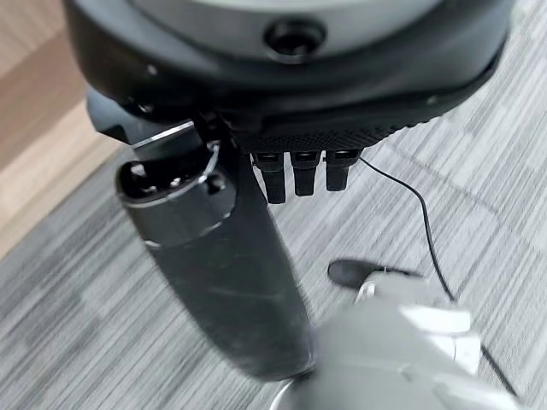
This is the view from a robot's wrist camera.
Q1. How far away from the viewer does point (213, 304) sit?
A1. 8.1 centimeters

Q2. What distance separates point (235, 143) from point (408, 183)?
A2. 69.9 centimeters

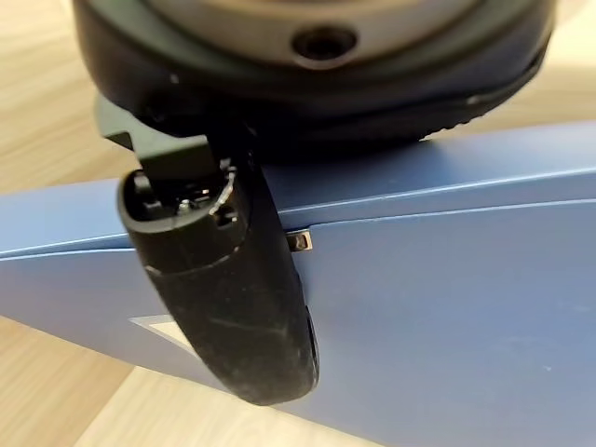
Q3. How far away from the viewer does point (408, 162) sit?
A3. 7.1 centimeters

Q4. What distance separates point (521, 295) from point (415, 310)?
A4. 2.9 centimeters

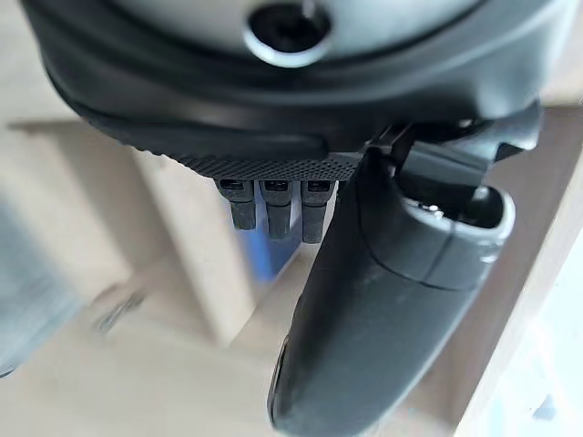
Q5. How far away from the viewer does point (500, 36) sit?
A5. 3.9 centimeters

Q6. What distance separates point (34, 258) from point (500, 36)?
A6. 79.7 centimeters

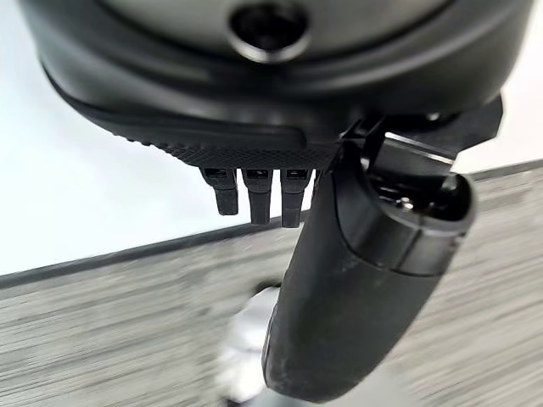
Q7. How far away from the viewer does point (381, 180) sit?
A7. 6.6 centimeters

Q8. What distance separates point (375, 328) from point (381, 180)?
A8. 4.2 centimeters

